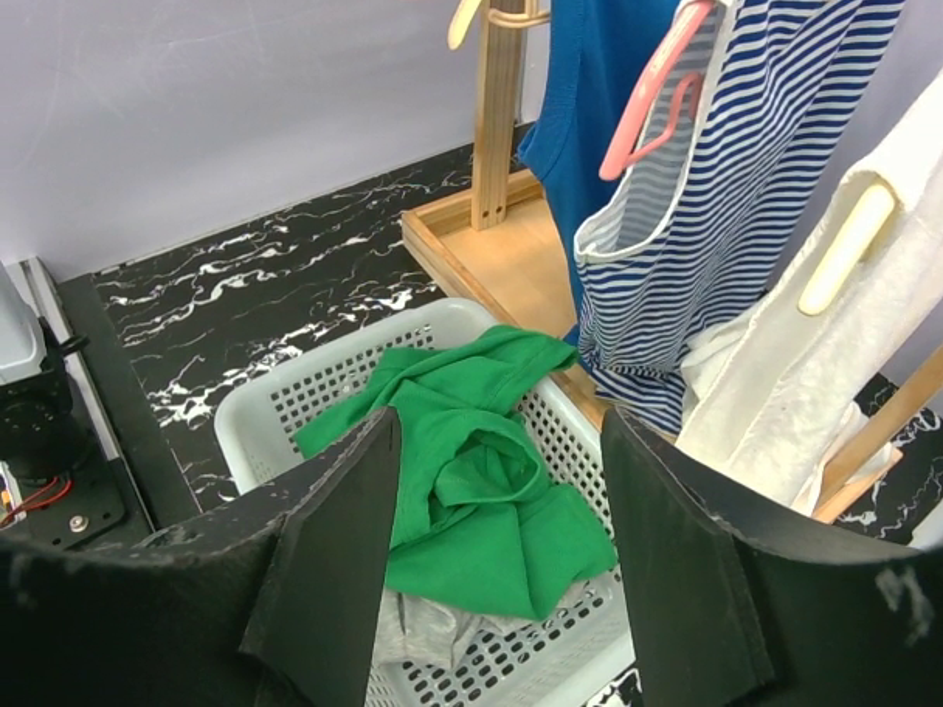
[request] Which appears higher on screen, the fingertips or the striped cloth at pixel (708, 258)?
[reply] The striped cloth at pixel (708, 258) is higher in the frame.
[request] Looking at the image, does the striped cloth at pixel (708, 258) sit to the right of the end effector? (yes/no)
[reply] yes
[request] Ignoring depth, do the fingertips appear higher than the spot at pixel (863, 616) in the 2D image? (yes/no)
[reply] Yes.
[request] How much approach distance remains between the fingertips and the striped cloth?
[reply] 214 millimetres more.
